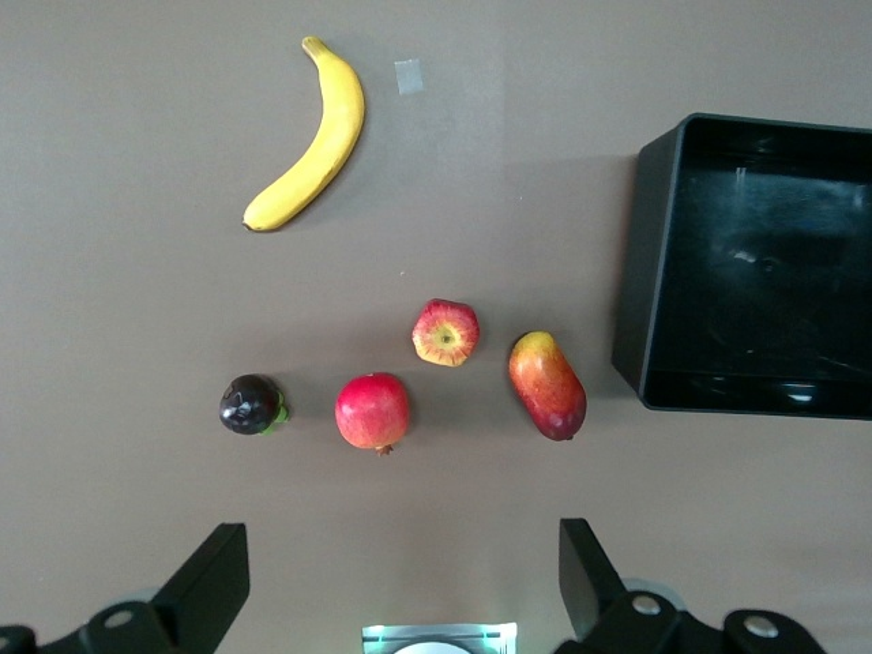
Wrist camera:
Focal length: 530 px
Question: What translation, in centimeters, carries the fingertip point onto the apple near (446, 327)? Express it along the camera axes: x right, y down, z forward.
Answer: (1.6, -6.7, 34.6)

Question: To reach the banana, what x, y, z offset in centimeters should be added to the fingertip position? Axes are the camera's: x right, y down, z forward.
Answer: (-12.8, -19.8, 33.6)

